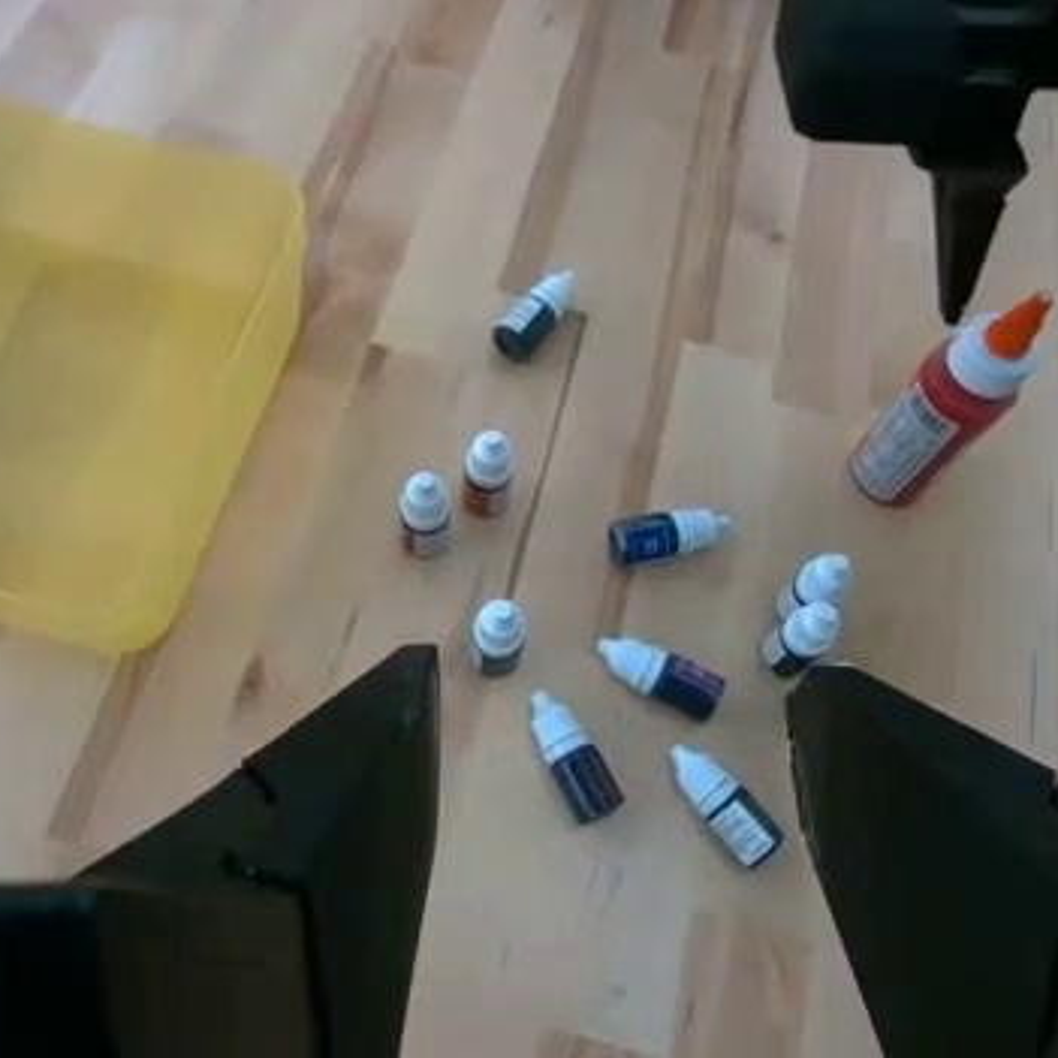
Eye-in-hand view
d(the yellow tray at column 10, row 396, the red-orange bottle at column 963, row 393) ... 0.37 m
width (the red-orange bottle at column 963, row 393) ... 0.03 m
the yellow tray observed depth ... 0.39 m
